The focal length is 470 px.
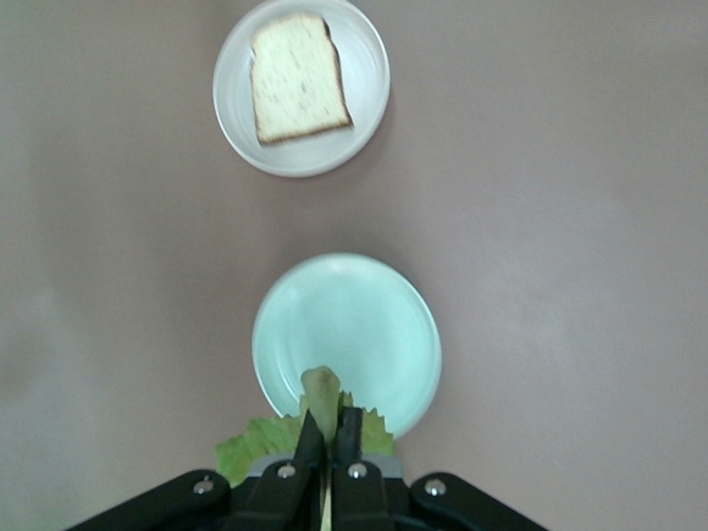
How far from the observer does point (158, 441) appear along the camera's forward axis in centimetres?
55.9

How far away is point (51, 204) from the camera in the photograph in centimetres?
60.3

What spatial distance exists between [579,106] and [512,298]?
0.676ft

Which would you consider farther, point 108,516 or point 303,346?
point 303,346

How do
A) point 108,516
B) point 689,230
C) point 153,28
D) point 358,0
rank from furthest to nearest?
point 153,28
point 358,0
point 689,230
point 108,516

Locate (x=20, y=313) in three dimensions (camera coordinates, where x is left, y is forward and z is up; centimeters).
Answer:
(42.4, 60.8, -6.1)

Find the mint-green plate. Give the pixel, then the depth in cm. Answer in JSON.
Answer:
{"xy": [391, 324], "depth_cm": 49.4}

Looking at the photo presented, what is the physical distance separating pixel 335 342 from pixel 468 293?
0.150 meters

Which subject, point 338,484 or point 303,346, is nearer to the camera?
point 338,484

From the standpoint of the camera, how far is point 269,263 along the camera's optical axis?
53.7 centimetres

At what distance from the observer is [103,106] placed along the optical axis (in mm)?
591

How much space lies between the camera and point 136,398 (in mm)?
568

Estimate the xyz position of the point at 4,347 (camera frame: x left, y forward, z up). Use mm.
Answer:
(446, 611, -104)

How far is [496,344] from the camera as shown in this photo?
0.480m

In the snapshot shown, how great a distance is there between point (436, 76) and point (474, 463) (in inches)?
16.07

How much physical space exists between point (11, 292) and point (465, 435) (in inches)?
23.02

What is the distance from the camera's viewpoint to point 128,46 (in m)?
0.586

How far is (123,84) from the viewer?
0.586 meters
